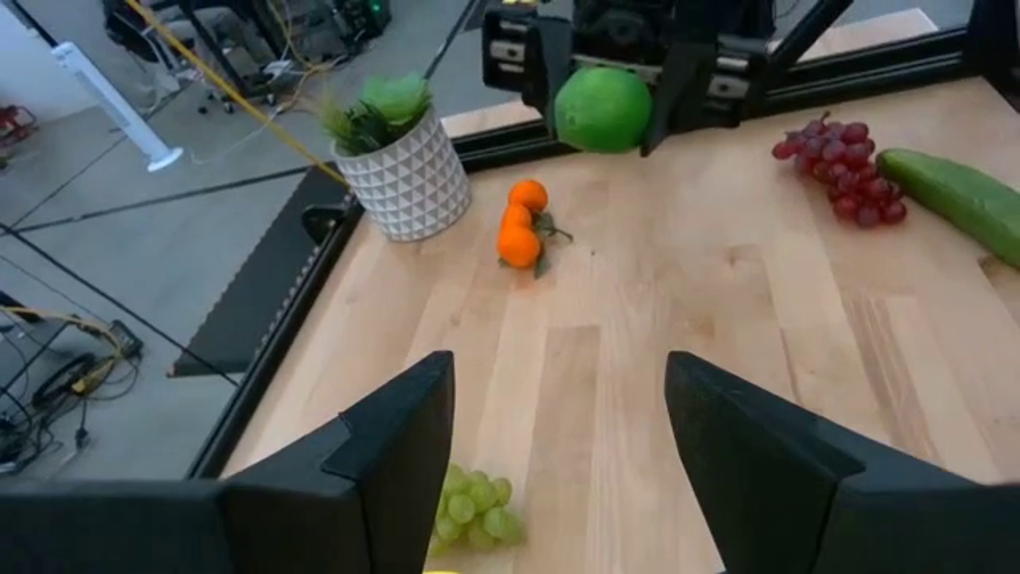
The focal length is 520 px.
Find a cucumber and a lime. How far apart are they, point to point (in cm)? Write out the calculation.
Cucumber: pixel (950, 188), depth ≈ 39.5 cm
Lime: pixel (603, 98), depth ≈ 26.9 cm
Offset across the image ≈ 29.3 cm
Depth offset = 39.5 - 26.9 = 12.6 cm
Distance = √(offset across the image² + depth offset²) = √(29.3² + 12.6²) = 31.9 cm
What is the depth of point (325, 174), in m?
2.963
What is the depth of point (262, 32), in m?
4.340
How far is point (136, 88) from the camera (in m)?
4.827
